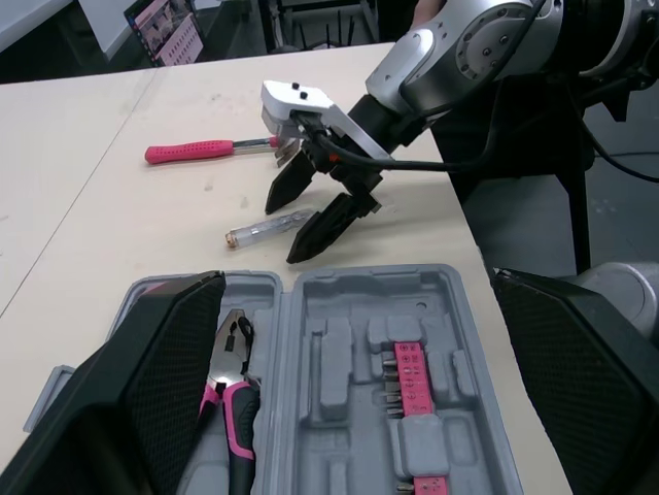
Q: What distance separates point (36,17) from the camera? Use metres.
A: approx. 0.906 metres
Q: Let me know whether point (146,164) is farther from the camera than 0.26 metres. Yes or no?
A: yes
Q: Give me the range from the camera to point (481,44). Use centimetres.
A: approx. 24.9 centimetres
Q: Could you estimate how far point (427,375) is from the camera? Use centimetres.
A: approx. 24.1 centimetres
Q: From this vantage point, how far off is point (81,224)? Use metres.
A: approx. 0.402 metres
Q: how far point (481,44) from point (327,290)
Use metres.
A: approx. 0.186 metres
